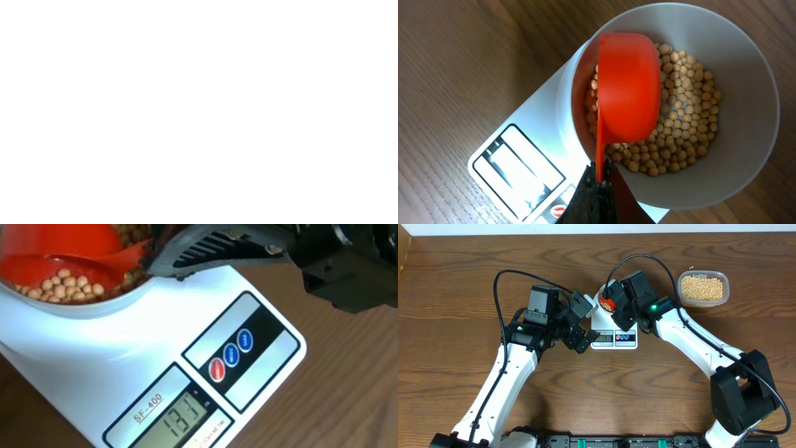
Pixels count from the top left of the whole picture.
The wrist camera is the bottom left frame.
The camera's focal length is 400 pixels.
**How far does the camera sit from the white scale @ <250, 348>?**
277 mm

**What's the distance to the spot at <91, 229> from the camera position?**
188 mm

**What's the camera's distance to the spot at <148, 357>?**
256 mm

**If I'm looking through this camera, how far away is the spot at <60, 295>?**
225 mm

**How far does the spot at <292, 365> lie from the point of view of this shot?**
281 mm

